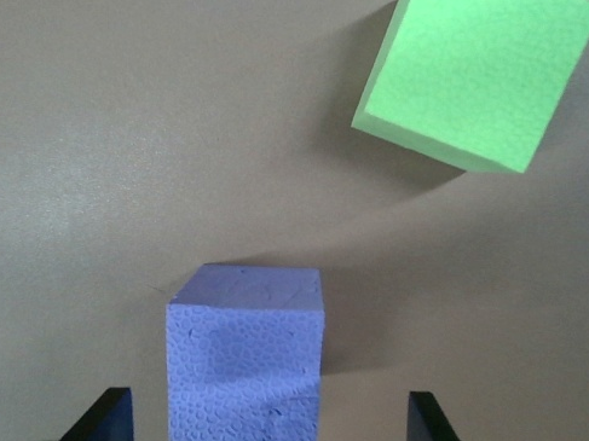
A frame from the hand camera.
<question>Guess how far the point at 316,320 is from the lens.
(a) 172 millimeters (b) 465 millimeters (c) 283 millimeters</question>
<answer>a</answer>
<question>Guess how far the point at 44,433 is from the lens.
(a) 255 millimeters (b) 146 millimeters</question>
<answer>a</answer>
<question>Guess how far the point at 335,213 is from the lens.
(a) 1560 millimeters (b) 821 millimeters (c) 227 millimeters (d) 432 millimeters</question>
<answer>c</answer>
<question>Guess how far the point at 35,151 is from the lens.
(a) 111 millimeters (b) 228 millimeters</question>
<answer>b</answer>
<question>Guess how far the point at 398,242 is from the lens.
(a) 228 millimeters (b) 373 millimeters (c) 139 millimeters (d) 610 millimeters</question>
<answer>a</answer>
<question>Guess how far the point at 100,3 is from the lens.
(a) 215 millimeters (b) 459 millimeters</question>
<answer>a</answer>
